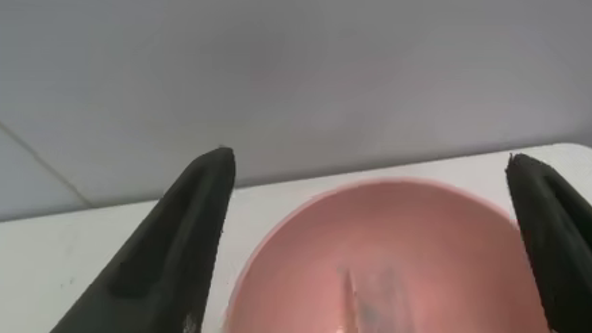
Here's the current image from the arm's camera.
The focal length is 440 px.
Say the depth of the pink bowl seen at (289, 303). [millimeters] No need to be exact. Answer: 230
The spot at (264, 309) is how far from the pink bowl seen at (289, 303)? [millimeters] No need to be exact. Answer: 21
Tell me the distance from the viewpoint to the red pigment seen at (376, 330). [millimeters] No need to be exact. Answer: 239
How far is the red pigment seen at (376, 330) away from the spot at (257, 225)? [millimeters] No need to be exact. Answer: 112
